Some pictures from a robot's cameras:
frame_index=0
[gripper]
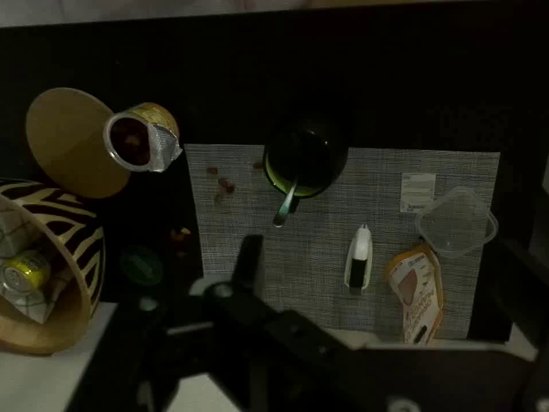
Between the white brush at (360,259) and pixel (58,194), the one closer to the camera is the white brush at (360,259).
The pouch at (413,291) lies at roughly 552 millimeters from the camera.
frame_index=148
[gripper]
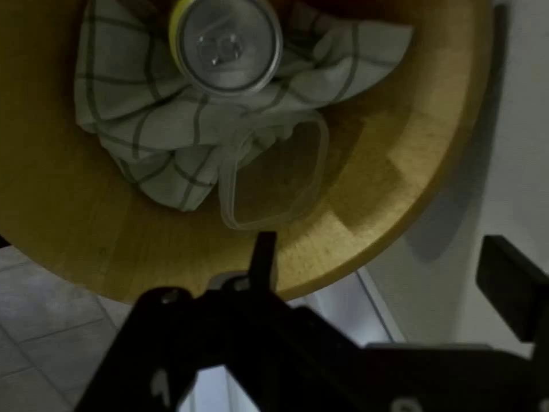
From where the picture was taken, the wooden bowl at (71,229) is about 274 millimeters away.
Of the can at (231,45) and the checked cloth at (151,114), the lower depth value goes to the can.
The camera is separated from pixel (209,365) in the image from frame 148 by 117 millimeters.
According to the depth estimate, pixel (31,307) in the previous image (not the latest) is 712 millimeters from the camera.
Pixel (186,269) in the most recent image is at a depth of 315 millimeters.
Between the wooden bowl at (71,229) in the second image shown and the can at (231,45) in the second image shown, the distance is 153 millimeters.
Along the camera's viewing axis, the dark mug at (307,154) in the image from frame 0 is 502 millimeters out.
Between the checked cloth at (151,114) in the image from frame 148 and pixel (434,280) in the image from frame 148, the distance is 338 millimeters.
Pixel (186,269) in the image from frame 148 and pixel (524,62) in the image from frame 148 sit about 264 millimeters from each other.
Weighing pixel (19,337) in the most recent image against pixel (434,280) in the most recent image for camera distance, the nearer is pixel (434,280) in the most recent image.
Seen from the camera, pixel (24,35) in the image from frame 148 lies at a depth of 237 millimeters.
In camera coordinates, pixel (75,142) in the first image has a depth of 699 millimeters.
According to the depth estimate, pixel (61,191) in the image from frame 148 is 270 millimeters from the camera.
